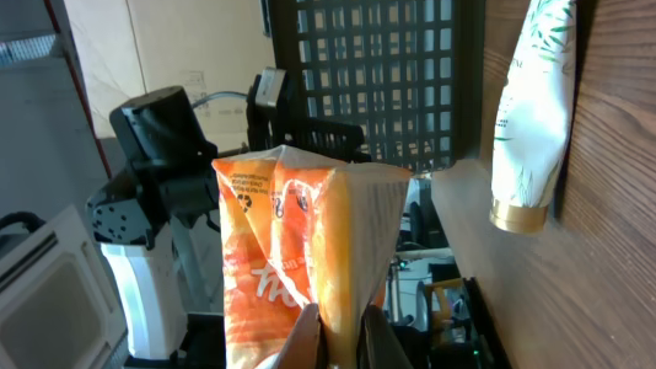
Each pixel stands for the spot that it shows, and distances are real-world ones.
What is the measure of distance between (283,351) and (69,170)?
422.5cm

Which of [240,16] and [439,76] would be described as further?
[240,16]

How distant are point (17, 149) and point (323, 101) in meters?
3.640

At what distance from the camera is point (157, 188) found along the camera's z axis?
38.9 cm

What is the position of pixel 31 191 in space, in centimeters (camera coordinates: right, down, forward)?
(-243.5, 5.5, 333.9)

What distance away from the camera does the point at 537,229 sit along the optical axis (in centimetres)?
33.4

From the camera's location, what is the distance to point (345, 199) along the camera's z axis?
0.282 ft

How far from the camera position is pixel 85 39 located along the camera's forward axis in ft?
3.321

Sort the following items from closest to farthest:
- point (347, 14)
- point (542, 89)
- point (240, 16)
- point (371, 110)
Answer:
point (542, 89), point (347, 14), point (371, 110), point (240, 16)

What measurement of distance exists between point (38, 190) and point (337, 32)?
3.775 metres

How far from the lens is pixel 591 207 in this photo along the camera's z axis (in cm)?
27.7

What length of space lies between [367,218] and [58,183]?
4172 millimetres

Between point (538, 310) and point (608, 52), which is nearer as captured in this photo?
point (608, 52)

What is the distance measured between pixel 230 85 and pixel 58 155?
3259 mm

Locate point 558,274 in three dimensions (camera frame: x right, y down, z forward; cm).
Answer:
(19.6, 7.7, 32.9)

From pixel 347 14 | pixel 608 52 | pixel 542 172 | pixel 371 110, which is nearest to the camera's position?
pixel 608 52

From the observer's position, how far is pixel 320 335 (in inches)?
3.15

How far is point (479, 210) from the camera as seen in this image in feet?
1.745

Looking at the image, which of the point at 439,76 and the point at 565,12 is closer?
the point at 565,12

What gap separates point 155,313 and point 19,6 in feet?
12.193

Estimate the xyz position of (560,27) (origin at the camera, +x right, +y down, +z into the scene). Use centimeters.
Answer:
(16.2, -10.9, 26.8)

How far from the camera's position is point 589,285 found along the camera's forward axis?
0.934ft

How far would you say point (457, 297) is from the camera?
2.134 ft
